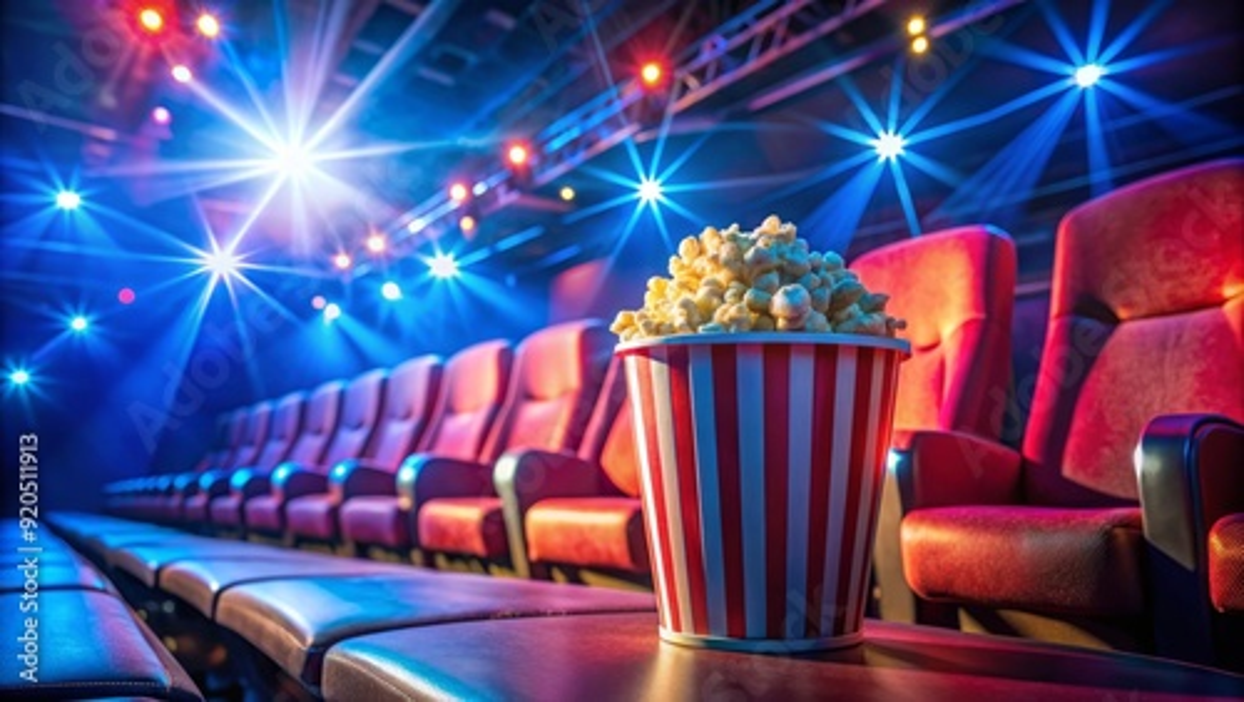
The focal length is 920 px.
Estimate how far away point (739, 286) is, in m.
0.500
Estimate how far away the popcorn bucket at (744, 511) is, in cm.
46.3
